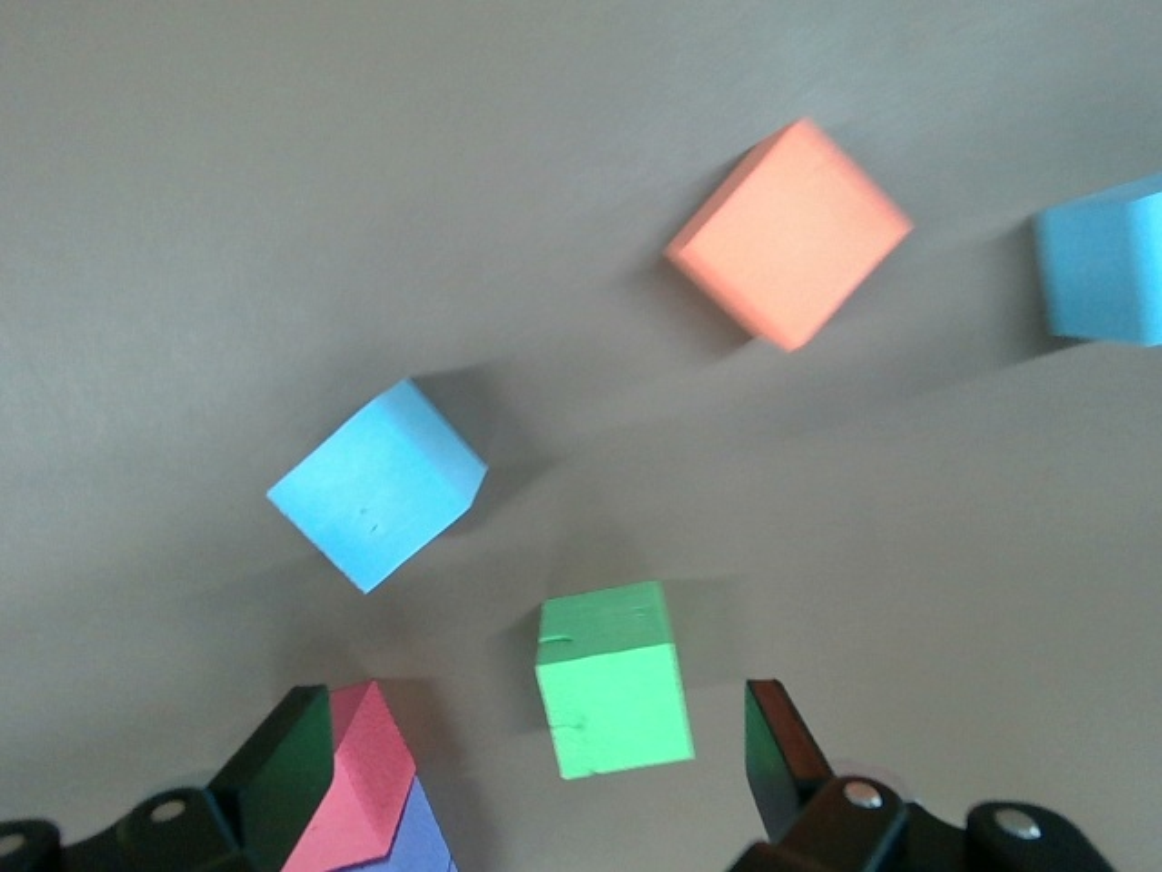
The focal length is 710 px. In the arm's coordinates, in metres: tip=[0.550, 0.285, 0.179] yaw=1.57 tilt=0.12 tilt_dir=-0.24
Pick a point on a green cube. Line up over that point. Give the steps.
Green cube: pixel (612, 682)
Going straight down, the gripper lands at: (569, 473)
Error right in the image ≈ 0.020 m
Error up in the image ≈ -0.078 m
Image right, in the arm's axes = (cos(yaw), sin(yaw)) = (cos(1.57), sin(1.57)) = (0.001, 1.000)
Image up, in the arm's axes = (-sin(yaw), cos(yaw)) = (-1.000, 0.001)
Move = error right * image right + error up * image up = 0.020 * (0.001, 1.000) + (-0.078) * (-1.000, 0.001) = (0.078, 0.020) m
Goal = tip + move = (0.550, 0.285) + (0.078, 0.020) = (0.628, 0.305) m
Length of the move = sqrt(0.078^2 + 0.020^2) = 0.081 m
Lined up already (within 0.02 m)? 0.081 >= 0.02, so no
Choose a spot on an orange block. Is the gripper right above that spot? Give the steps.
Orange block: pixel (787, 233)
Going straight down, the gripper lands at: (569, 473)
Error right in the image ≈ 0.086 m
Error up in the image ≈ 0.109 m
Image right, in the arm's axes = (cos(yaw), sin(yaw)) = (cos(1.57), sin(1.57)) = (0.001, 1.000)
Image up, in the arm's axes = (-sin(yaw), cos(yaw)) = (-1.000, 0.001)
Move = error right * image right + error up * image up = 0.086 * (0.001, 1.000) + 0.109 * (-1.000, 0.001) = (-0.109, 0.086) m
Goal = tip + move = (0.550, 0.285) + (-0.109, 0.086) = (0.441, 0.371) m
Length of the move = sqrt((-0.109)^2 + 0.086^2) = 0.139 m
Lined up (within 0.02 m)? 0.139 >= 0.02, so no
